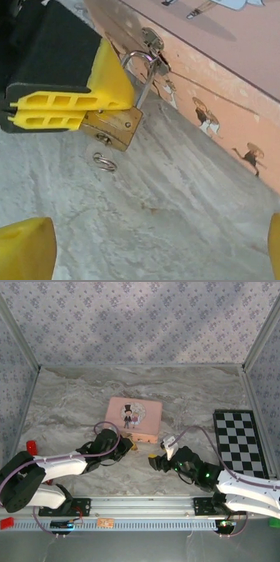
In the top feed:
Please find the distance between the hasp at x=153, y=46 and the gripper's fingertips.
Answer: The hasp at x=153, y=46 is 5.7 in away.
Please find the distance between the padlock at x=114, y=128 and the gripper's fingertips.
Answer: The padlock at x=114, y=128 is 3.8 in away.
